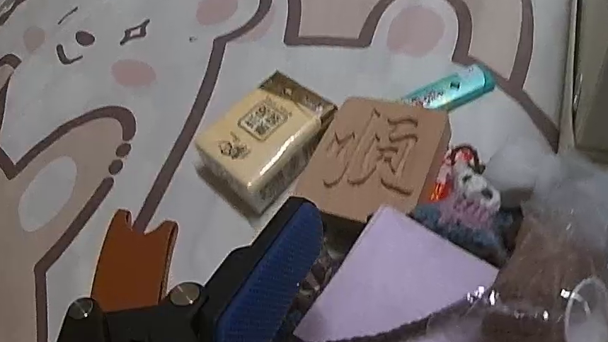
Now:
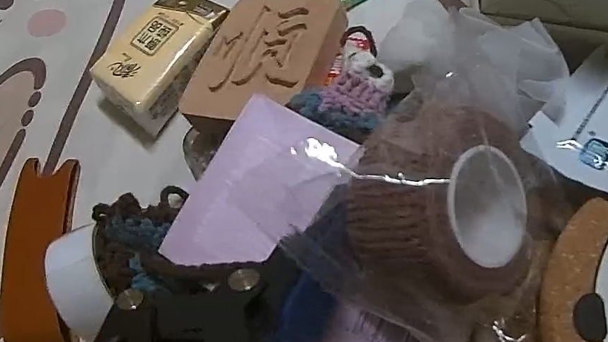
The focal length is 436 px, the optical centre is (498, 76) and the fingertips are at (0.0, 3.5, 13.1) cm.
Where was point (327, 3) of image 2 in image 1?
[435, 116]
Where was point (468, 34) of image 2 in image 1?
[570, 175]
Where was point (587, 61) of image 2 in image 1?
out of view
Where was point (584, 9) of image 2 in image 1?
out of view
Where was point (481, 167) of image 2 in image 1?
[588, 295]
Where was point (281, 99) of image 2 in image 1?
[402, 208]
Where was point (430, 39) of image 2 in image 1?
[533, 168]
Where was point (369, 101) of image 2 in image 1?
[480, 218]
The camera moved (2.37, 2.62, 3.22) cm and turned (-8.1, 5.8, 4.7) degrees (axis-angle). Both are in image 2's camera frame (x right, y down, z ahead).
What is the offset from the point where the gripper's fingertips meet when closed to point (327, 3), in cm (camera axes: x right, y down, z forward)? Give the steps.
Match in image 1: (435, 116)
Lens distortion: too large to triangulate
Depth ≈ 18.6 cm
Right of the camera ≈ -7.8 cm
Down from the camera ≈ -3.3 cm
Offset = (right, down, depth) - fingertips = (-7.8, -3.3, 18.6) - (0.0, 3.5, 13.1) = (-7.8, -6.8, 5.5) cm
Between the fingers? no
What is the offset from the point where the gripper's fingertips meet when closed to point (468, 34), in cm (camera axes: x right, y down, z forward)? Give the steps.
Match in image 1: (570, 175)
Lens distortion: small
With the camera's turn undone = (570, 175) rotated by (8.1, -5.8, -4.7) degrees = (529, 107)
Parallax in y = 107 - 34 = 73 px
Pixels from centre = 107 - 76 = 31 px
Depth = (focal length × move down - pixels from centre × move ahead) / parallax = (436 × 2.62 - 31 × 3.22) / 73 = (1142.32 - 99.82) / 73 = 1042.5 / 73 = 14.3 cm
Right of the camera = (x - centre x) × depth / focal length = (468 - 498) × 14.3 / 436 = -1.0 cm
Down from the camera = (y - centre y) × depth / focal length = (34 - 76) × 14.3 / 436 = -1.4 cm
Offset = (right, down, depth) - fingertips = (-1.0, -1.4, 14.3) - (0.0, 3.5, 13.1) = (-1.0, -4.9, 1.2) cm
Between the fingers? no
